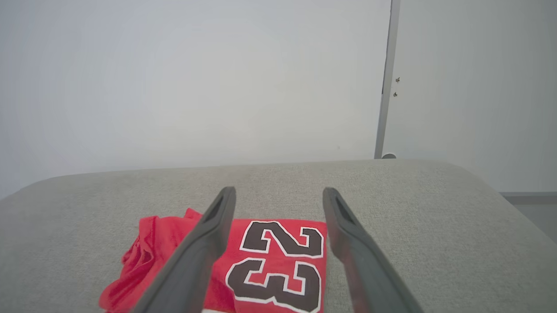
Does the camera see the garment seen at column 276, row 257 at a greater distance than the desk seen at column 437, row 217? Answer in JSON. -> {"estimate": false}
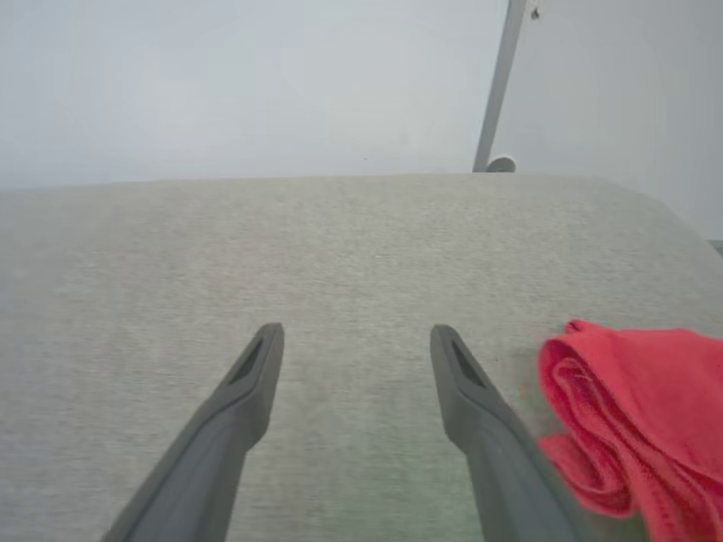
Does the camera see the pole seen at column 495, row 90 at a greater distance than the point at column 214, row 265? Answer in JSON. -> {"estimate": true}
